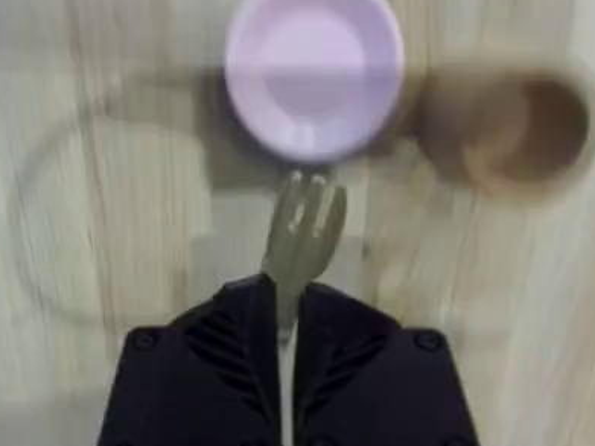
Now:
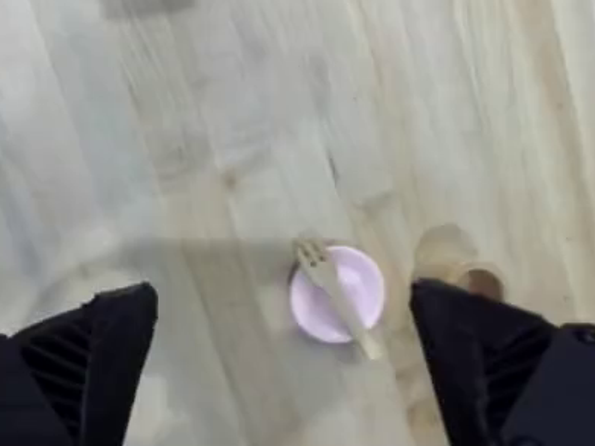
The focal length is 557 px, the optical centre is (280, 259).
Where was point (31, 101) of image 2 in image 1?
out of view
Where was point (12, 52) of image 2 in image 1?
out of view
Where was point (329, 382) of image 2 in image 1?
[256, 219]
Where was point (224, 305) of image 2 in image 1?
[111, 20]
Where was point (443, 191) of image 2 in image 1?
out of view
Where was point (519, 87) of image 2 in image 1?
out of view
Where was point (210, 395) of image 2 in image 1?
[54, 169]
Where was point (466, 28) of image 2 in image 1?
out of view
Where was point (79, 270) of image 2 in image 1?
out of view
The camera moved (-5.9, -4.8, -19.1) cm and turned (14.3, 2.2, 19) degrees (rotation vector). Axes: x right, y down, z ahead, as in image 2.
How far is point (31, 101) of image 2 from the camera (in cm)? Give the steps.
In image 1: out of view, so can't triangulate
Depth by eye ≈ 40.5 cm
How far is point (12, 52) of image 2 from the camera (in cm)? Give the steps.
In image 1: out of view, so can't triangulate
Depth by eye ≈ 40.0 cm
